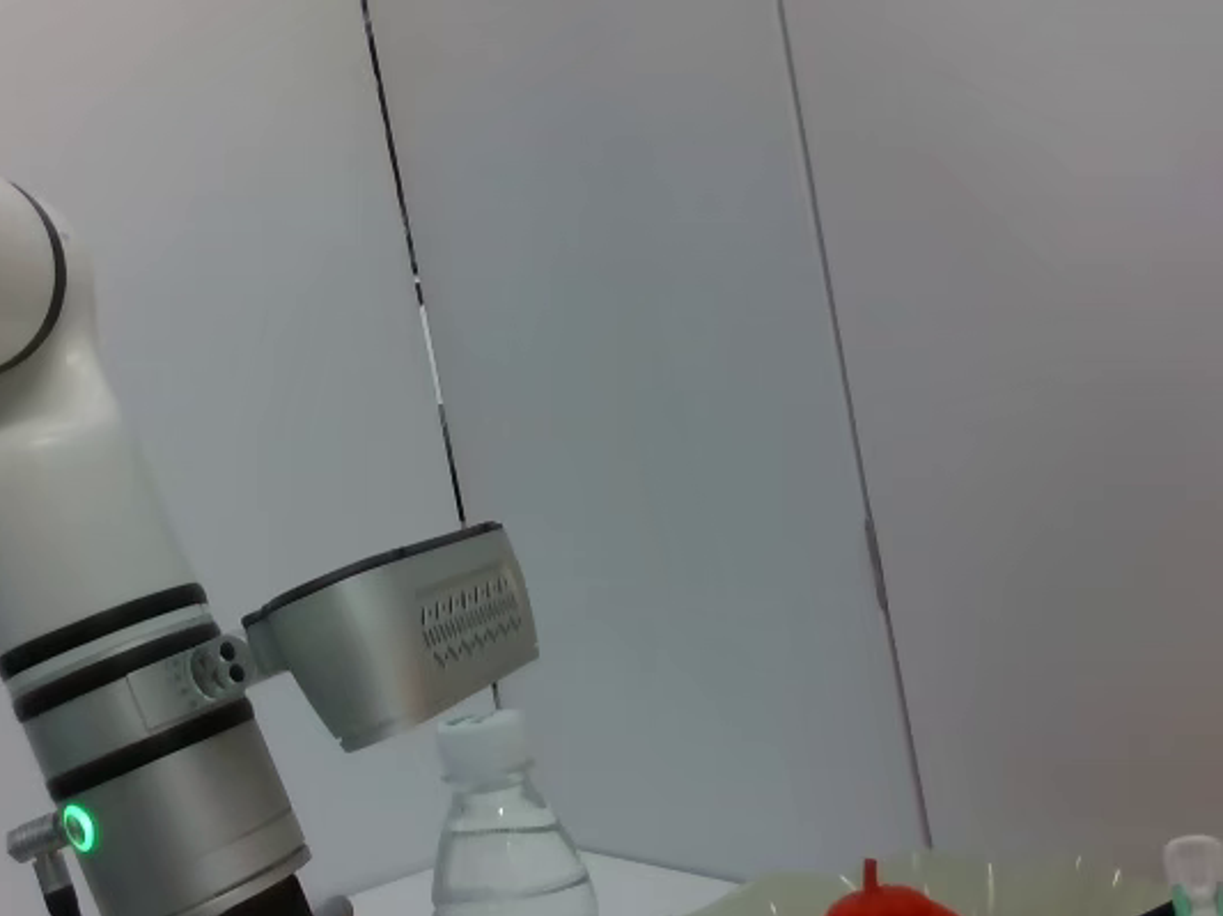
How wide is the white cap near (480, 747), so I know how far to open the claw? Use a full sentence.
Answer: To fit around the white cap near (480, 747), the fingers should spread 0.030 metres.
